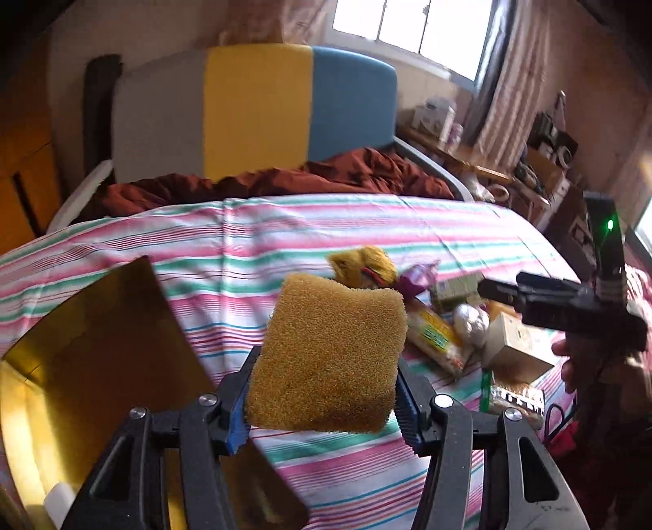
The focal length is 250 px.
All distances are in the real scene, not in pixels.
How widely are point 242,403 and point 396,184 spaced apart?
0.69 metres

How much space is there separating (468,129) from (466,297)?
5.410 feet

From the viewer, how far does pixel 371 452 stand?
170mm

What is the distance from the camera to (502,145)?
1144 mm

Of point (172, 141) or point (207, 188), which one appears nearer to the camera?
point (207, 188)

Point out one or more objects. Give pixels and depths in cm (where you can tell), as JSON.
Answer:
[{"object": "yellow-brown sponge", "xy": [330, 359], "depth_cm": 9.3}, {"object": "striped tabletop", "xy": [253, 244], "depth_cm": 32.7}, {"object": "open gold-lined box", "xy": [94, 338]}]

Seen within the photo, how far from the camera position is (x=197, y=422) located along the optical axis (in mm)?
62

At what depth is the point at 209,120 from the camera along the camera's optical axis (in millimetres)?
647

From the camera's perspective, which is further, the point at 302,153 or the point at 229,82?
the point at 302,153

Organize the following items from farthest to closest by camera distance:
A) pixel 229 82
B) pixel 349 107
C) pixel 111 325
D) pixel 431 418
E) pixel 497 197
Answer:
pixel 497 197, pixel 349 107, pixel 229 82, pixel 111 325, pixel 431 418

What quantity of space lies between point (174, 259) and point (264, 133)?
26.78 inches

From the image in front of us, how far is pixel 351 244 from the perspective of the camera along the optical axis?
1.160 feet

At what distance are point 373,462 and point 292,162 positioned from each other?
91.9 cm

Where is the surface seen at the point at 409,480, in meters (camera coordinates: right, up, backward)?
(0.072, -0.164, -0.154)

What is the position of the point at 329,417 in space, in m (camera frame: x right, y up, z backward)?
(0.002, -0.049, -0.084)

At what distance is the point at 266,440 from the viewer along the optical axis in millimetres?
170

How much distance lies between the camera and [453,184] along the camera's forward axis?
2.239 feet

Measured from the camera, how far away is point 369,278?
25.4 centimetres
